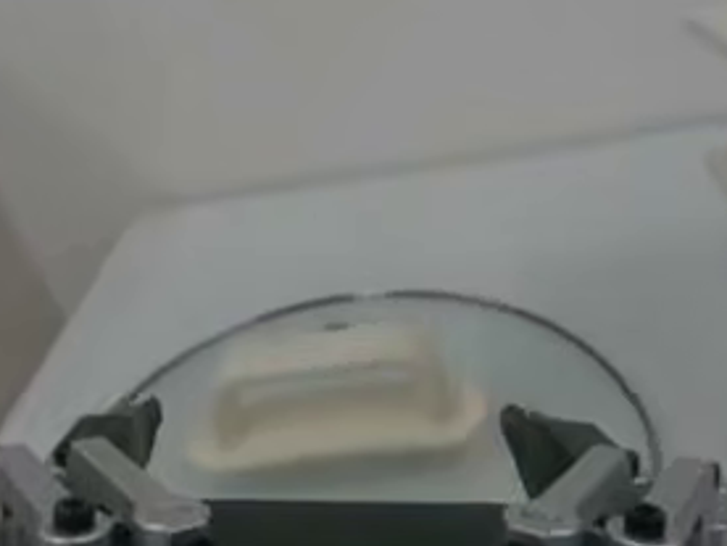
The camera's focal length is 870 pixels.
In camera coordinates, the surface at <217, 425> has a depth of 399 millimeters.
From the lens, the surface at <375, 69> is about 663 millimeters away.
The estimated depth of the surface at <420, 336> from the camera is 381 millimeters.
In this image, the depth of the surface at <291, 214> is roughly 663 millimeters.
The distance between the lens and the surface at <470, 85> is 663 millimeters.
In this image, the depth of the surface at <151, 46> is roughly 666 millimeters.
In camera coordinates, the surface at <580, 151> has a depth of 660 millimeters.
